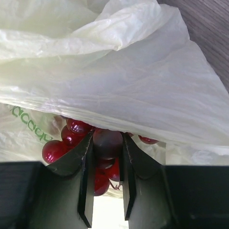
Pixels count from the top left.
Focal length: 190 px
**In terms of distance to the camera, which is greater: the point at (216, 40) or the point at (98, 189)?**
point at (216, 40)

**Guess how far the grapes at (56, 150) is from the lens. Measure in meters. Digits only.**
0.153

**Would you say the point at (207, 15) is behind the point at (105, 155), depth-wise, from the camera's view?**
Yes

**Say whether the point at (201, 12) sits closer to the lens than the point at (129, 159) does.**
No

